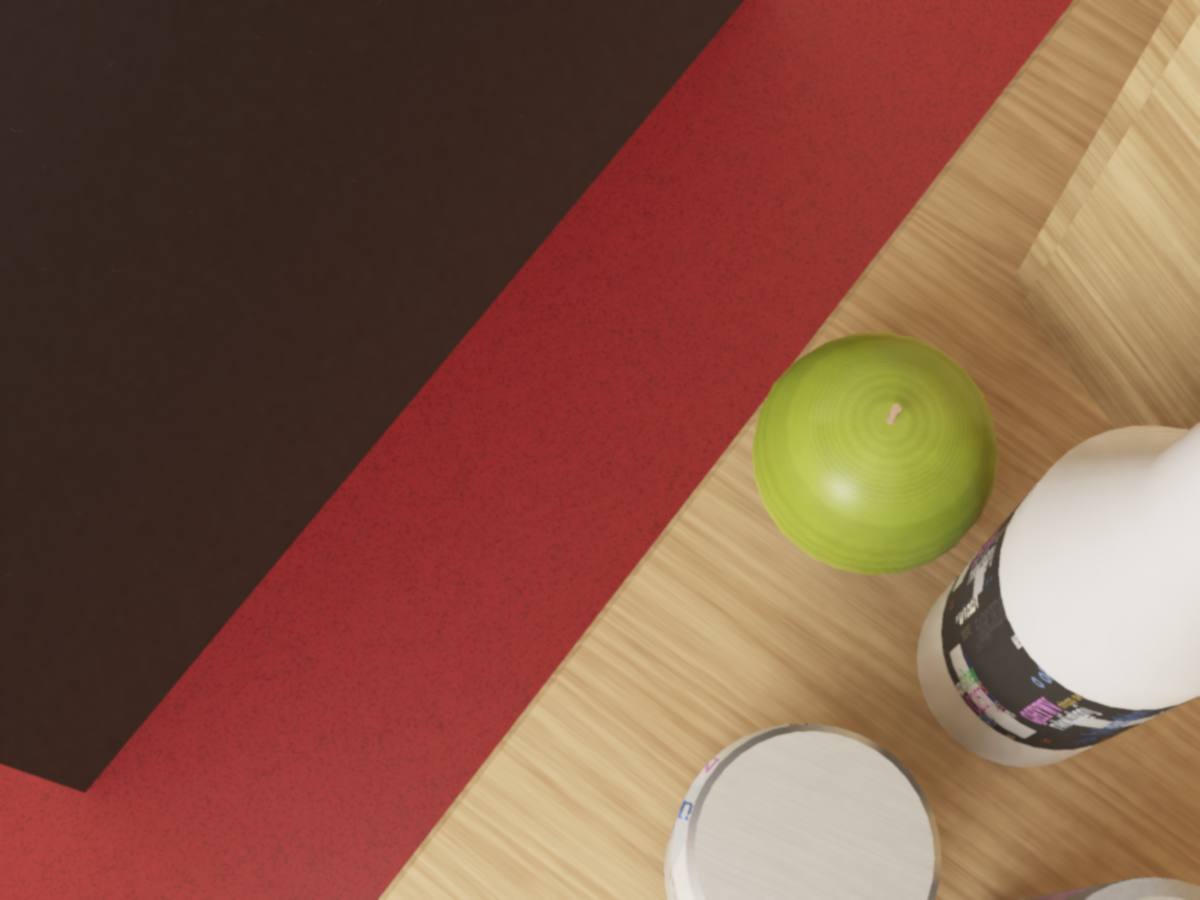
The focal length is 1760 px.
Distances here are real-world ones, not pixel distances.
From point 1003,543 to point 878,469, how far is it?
66 mm

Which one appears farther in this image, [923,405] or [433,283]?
[433,283]

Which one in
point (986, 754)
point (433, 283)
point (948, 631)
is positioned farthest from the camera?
point (433, 283)

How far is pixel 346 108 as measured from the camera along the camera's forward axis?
1014mm

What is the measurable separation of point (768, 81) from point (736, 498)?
1083mm

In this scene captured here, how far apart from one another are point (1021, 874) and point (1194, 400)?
0.142 m

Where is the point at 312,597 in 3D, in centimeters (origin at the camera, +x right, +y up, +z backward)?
(-23.3, -11.9, -142.2)

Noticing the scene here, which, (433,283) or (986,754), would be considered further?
(433,283)

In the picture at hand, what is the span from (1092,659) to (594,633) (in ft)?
0.591

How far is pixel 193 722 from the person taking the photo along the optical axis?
139.4 cm

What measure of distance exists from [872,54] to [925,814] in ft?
4.068

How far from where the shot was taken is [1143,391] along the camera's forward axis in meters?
0.504

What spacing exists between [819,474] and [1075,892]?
0.131 metres

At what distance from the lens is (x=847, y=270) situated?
1.500 metres

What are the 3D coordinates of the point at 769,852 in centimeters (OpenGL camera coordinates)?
(3.9, -9.3, -40.8)

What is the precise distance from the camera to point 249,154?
0.947 metres

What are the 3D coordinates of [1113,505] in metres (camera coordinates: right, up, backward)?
(0.103, -0.011, -0.353)

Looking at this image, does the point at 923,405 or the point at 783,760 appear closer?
the point at 783,760

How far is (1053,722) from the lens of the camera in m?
0.431

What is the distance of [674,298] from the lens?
1.494 m

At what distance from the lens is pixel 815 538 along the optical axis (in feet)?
1.585

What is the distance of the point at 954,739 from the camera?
0.508 metres

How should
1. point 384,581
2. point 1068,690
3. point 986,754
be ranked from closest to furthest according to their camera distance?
point 1068,690
point 986,754
point 384,581
